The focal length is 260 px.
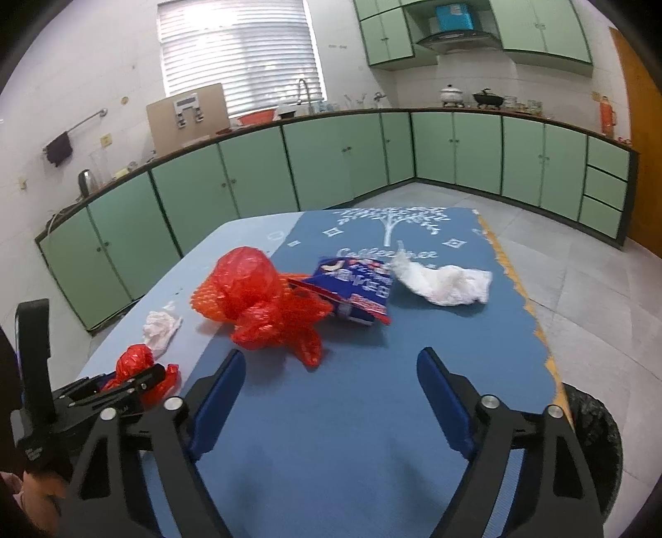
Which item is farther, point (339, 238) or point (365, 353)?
point (339, 238)

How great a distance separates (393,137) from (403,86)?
3.708 ft

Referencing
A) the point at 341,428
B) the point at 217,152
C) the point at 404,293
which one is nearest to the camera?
the point at 341,428

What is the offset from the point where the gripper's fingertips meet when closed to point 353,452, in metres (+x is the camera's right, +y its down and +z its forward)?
(0.013, 0.074, 0.007)

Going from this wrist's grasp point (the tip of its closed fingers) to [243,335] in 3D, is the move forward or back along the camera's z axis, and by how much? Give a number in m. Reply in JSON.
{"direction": "forward", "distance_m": 0.043}

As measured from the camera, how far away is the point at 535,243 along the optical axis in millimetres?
1165

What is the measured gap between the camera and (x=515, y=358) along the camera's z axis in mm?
163

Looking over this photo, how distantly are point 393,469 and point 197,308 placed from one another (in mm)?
240

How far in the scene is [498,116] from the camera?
1347 mm

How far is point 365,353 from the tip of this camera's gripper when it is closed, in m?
0.08

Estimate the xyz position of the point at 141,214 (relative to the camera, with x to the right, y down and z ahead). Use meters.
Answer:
(-1.097, -0.386, 1.132)

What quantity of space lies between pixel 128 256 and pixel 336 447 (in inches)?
63.35

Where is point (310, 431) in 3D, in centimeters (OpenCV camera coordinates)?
(-1.5, 10.4, 15.4)

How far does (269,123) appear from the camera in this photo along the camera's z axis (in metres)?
1.37

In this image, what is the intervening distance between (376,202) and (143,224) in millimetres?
1737

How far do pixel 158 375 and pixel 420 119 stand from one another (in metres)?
2.62

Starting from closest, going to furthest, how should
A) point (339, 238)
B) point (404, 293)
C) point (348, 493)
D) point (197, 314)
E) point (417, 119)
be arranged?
point (348, 493), point (404, 293), point (197, 314), point (339, 238), point (417, 119)

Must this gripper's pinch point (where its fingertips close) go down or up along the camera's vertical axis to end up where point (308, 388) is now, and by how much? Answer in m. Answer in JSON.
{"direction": "down", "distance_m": 0.046}

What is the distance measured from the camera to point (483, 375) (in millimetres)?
160

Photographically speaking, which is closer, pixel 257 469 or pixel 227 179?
pixel 257 469

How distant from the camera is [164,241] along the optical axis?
50.63 inches

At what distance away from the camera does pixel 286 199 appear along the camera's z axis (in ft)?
5.54

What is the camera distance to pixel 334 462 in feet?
0.44

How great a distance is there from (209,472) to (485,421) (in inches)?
7.09

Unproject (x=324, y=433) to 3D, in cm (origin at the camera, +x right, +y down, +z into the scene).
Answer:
(-0.5, 10.4, 15.1)

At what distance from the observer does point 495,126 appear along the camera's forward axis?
1421mm

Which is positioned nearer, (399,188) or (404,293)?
(404,293)
